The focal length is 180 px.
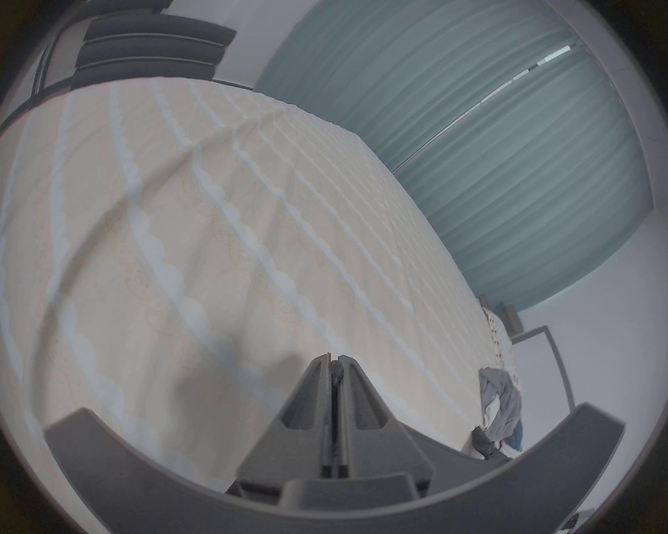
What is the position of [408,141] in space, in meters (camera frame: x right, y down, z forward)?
(0.539, -0.891, 1.062)

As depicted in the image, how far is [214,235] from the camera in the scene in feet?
0.445

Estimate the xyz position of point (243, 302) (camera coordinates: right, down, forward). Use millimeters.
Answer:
(-69, 28, 129)

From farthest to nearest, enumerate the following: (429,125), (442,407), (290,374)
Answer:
1. (429,125)
2. (442,407)
3. (290,374)

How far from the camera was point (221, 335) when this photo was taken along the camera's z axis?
4.24 inches

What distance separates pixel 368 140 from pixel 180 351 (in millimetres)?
1530

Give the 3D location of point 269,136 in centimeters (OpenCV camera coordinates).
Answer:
(-11.5, -23.9, 27.4)

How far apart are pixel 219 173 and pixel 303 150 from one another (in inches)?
8.61

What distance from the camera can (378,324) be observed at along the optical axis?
220mm

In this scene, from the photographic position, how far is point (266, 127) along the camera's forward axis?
0.920 feet

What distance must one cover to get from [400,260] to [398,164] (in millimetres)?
1150

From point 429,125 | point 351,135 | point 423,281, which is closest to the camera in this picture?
point 423,281

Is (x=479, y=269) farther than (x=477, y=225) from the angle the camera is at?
Yes

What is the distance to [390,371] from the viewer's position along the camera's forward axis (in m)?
0.194

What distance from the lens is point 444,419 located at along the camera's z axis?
216mm

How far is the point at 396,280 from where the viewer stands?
1.011ft

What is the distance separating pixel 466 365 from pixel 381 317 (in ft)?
1.246

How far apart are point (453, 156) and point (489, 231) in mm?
615

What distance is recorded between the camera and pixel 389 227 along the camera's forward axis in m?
0.409

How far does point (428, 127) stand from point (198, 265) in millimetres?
1488

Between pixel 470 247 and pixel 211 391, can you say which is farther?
pixel 470 247

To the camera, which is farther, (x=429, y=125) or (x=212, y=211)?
(x=429, y=125)

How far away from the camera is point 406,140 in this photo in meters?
1.067
